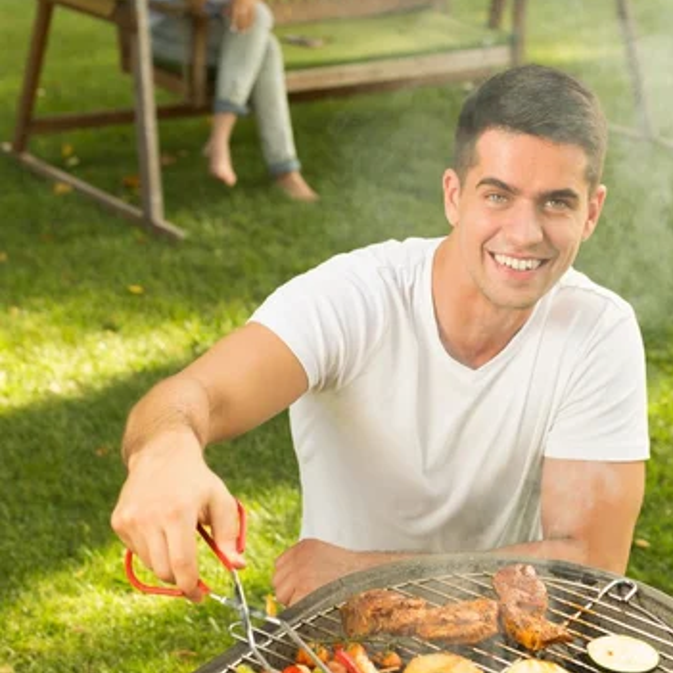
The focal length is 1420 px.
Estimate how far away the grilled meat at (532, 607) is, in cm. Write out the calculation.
Edges: (503, 567), (546, 648)
Physical size ≈ 14.9 cm
Apparent size = √((546 − 503)² + (648 − 567)²) = 92 px
Depth = focal length × physical size ÷ apparent size = 1420 × 14.9 ÷ 92 = 230.0 cm
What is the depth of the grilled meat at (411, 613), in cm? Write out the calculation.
Edges: (342, 611), (498, 620)
Physical size ≈ 25.2 cm
Apparent size = √((498 − 342)² + (620 − 611)²) = 156 px
Depth = focal length × physical size ÷ apparent size = 1420 × 25.2 ÷ 156 = 229.4 cm
